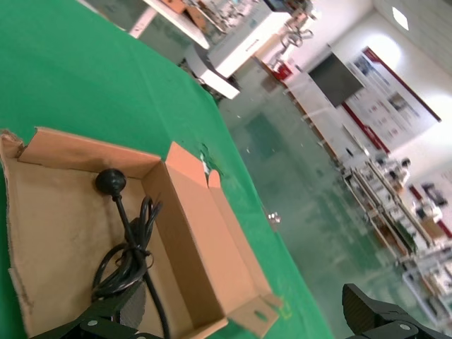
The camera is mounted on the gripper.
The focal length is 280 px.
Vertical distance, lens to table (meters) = 0.278
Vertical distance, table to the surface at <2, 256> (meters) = 0.000
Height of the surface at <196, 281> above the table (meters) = 0.032
